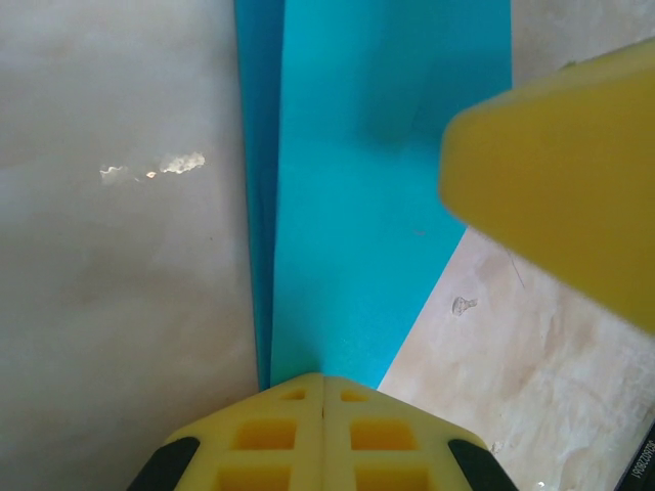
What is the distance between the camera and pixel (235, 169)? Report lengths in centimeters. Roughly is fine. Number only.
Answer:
8
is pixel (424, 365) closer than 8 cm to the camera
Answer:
No
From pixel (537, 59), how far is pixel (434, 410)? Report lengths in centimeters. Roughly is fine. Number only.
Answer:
12
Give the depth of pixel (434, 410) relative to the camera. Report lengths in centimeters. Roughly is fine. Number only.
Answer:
13
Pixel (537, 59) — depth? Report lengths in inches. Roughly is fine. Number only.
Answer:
5
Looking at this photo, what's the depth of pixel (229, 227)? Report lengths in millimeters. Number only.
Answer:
77
